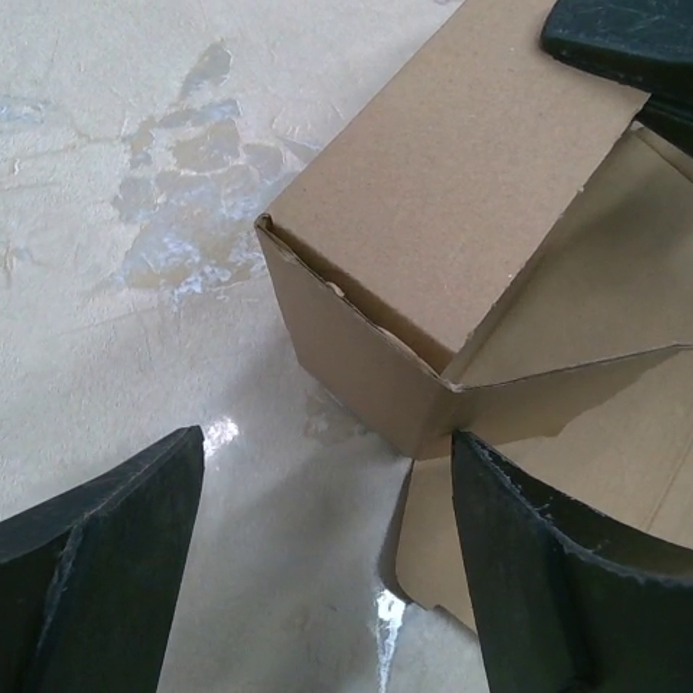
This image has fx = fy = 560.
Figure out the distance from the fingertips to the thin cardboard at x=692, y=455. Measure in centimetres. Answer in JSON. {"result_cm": 16.2}
